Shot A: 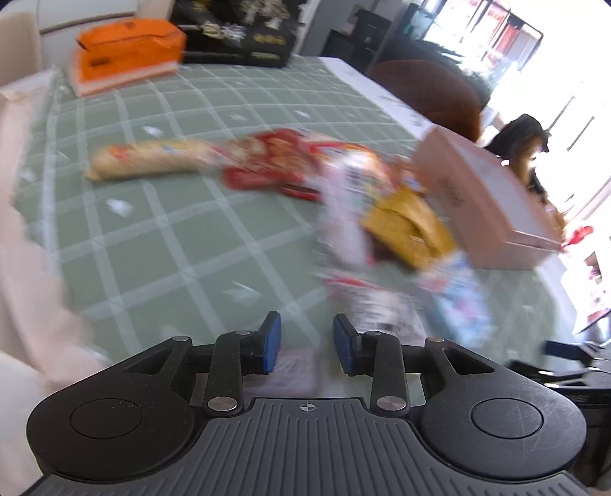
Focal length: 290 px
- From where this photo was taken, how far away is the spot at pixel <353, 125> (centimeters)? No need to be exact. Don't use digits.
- Forty centimetres.
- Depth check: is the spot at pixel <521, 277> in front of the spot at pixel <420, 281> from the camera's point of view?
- No.
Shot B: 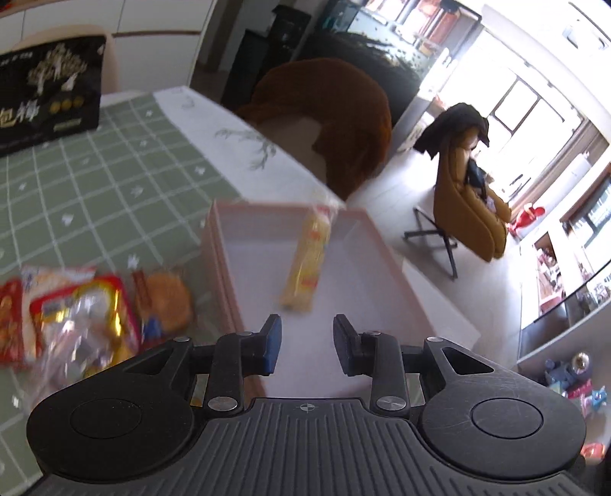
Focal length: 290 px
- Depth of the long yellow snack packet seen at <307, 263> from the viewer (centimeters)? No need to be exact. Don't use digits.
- Twenty-nine centimetres.
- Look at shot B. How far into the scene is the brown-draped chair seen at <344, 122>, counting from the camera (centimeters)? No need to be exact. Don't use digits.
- Eighty-four centimetres.
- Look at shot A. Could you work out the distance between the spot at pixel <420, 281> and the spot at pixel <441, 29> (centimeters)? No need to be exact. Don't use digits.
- Two hundred ninety-five centimetres.
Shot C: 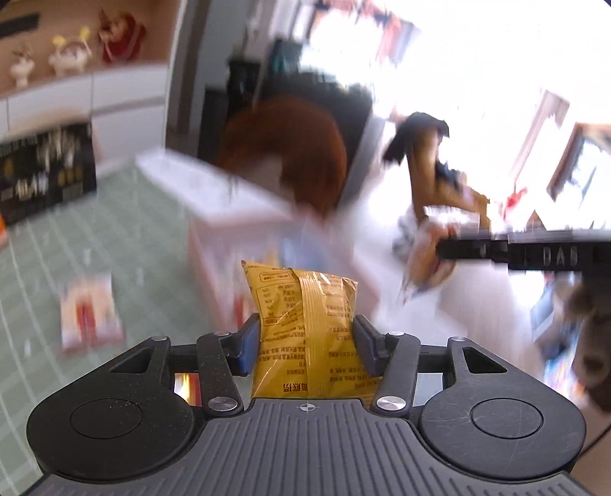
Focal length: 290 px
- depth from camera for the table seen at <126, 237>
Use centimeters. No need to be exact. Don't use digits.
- Forty-one centimetres.
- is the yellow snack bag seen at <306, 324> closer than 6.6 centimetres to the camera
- No.
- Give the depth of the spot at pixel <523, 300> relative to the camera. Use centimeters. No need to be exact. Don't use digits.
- Two hundred eleven centimetres.
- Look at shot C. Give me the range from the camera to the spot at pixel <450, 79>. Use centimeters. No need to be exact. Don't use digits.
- Three hundred twenty-two centimetres.
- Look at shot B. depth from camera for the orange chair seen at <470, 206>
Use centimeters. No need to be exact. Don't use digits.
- One hundred sixty-one centimetres.
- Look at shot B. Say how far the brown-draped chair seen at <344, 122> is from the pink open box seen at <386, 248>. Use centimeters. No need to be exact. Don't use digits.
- Sixty-five centimetres.
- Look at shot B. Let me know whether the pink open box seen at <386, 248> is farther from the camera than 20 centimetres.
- Yes.
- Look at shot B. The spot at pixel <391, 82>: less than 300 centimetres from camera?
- Yes.
